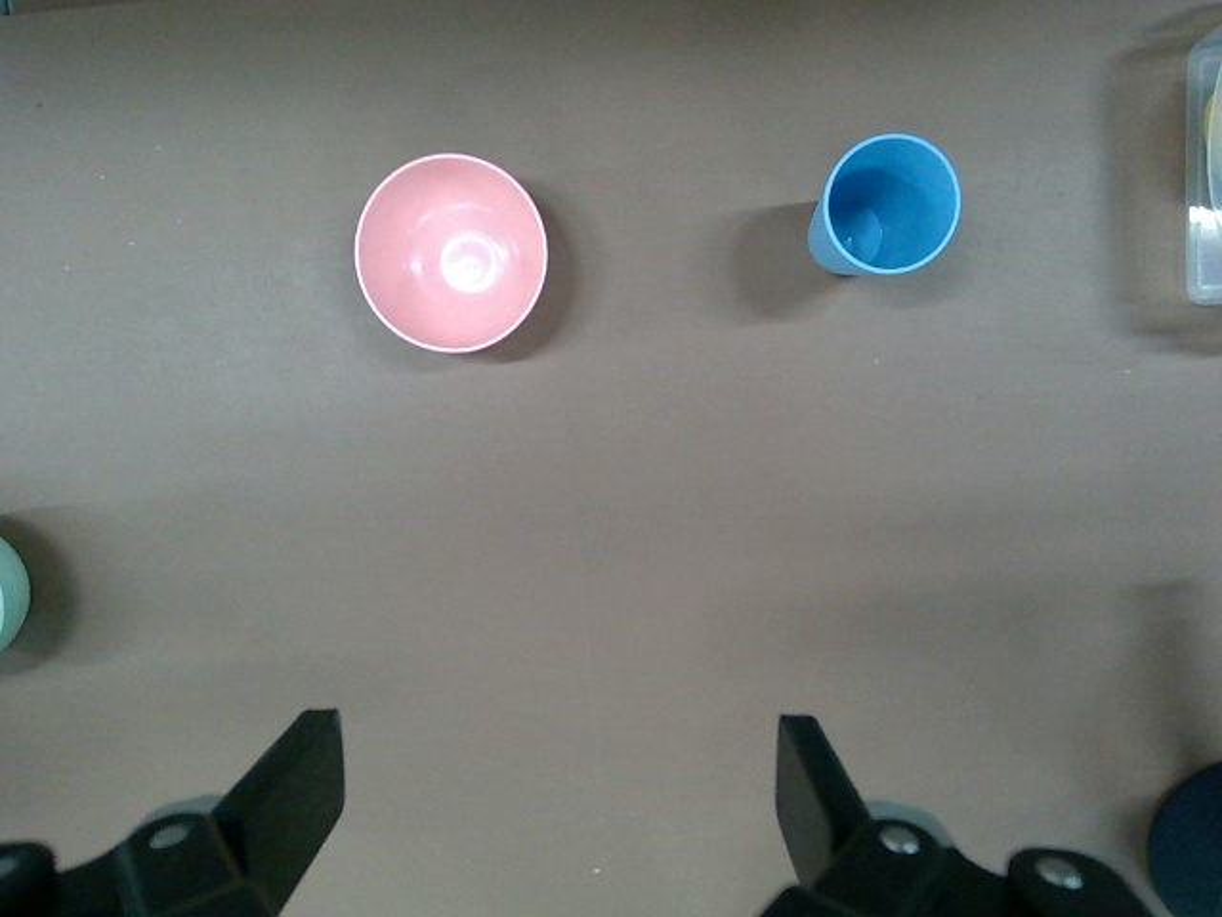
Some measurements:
(1) Is the pink bowl seen at 451,239's width under 27 centimetres? Answer yes or no.
Solution: yes
